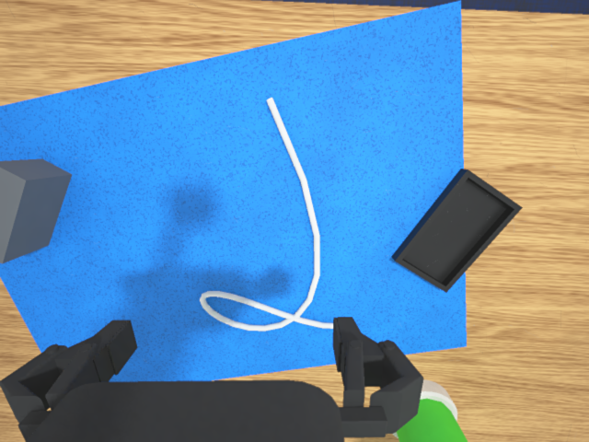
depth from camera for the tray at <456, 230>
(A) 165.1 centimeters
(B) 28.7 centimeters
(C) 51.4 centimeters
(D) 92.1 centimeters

(B)

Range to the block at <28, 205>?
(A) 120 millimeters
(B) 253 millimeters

(B)

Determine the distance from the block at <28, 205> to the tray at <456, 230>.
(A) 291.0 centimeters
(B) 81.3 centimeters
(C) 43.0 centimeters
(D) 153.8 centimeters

(C)

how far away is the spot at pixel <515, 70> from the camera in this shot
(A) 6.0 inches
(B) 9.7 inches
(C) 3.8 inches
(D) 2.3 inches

(B)

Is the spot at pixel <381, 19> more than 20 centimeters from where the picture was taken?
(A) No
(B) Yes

(B)

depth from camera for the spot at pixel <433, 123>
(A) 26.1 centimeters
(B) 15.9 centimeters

(A)

